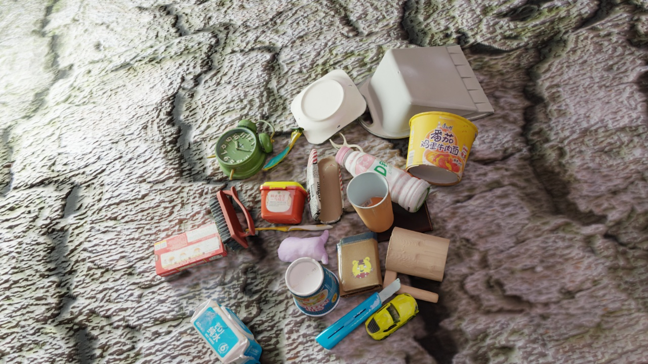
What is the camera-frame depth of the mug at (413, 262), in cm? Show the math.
Edge pixels: (429, 234), (414, 298)
Physical size across the view: about 12.2 cm
Apparent size = sqrt((429 - 414)^2 + (298 - 234)^2) = 66 px
Focal length: about 460 px
Distance = focal length * physical size / apparent size = 460 * 12.2 / 66 = 85.0 cm
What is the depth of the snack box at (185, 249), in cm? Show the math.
Edge pixels: (155, 261), (220, 238)
Physical size across the view: about 14.9 cm
Apparent size = sqrt((220 - 155)^2 + (261 - 238)^2) = 69 px
Distance = focal length * physical size / apparent size = 460 * 14.9 / 69 = 99.3 cm
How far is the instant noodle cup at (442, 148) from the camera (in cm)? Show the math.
Edge pixels: (441, 111), (441, 185)
Physical size across the view: about 14.9 cm
Apparent size = 185 - 111 = 74 px
Distance = focal length * physical size / apparent size = 460 * 14.9 / 74 = 92.6 cm
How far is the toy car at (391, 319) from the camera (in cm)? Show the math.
Edge pixels: (368, 333), (414, 298)
Physical size across the view: about 10.5 cm
Apparent size = sqrt((414 - 368)^2 + (333 - 298)^2) = 58 px
Distance = focal length * physical size / apparent size = 460 * 10.5 / 58 = 83.3 cm
